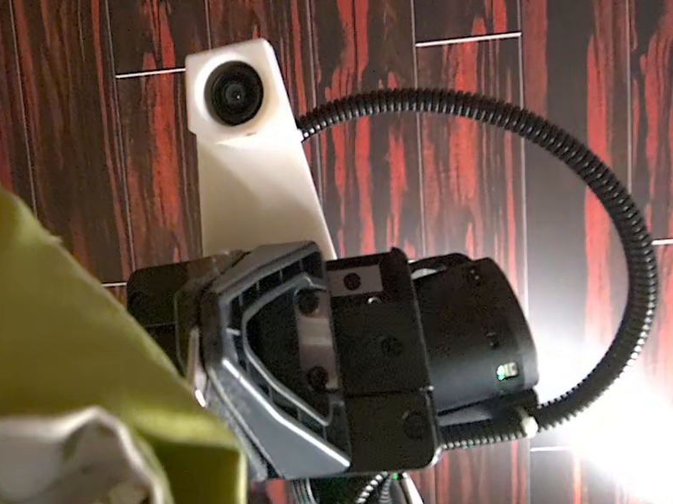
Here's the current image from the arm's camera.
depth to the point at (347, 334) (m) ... 0.186
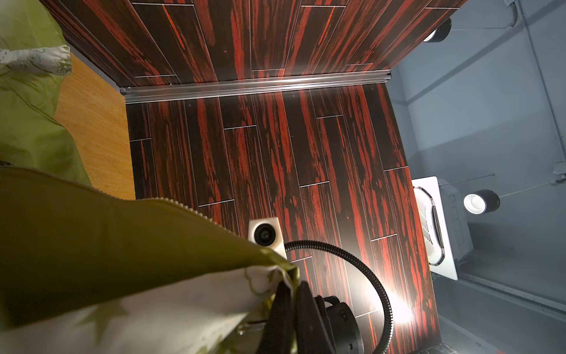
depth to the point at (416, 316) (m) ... 0.742
